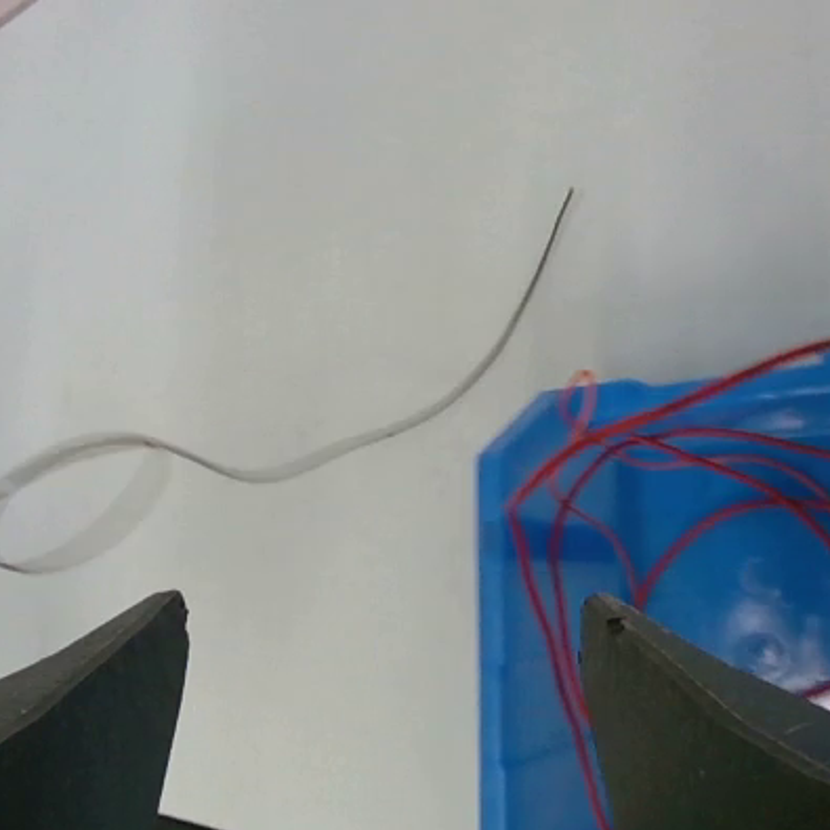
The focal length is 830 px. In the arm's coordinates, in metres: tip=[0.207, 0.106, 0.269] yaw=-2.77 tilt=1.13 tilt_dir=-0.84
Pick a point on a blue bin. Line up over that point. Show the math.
Blue bin: pixel (759, 593)
Spot straight below the gripper: (742, 604)
Error right in the image ≈ 0.007 m
Error up in the image ≈ 0.005 m
Image right, in the arm's axes = (cos(yaw), sin(yaw)) = (cos(-2.77), sin(-2.77)) = (-0.932, -0.363)
Image up, in the arm's axes = (-sin(yaw), cos(yaw)) = (0.363, -0.932)
Move = error right × image right + error up × image up = 0.007 × (-0.932, -0.363) + 0.005 × (0.363, -0.932) = (-0.005, -0.007) m
Target = tip + move = (0.207, 0.106) + (-0.005, -0.007) = (0.202, 0.099) m
Distance to move = √((-0.005)² + (-0.007)²) = 0.009 m
Lined up already (within 0.02 m)? 0.009 < 0.02, so yes
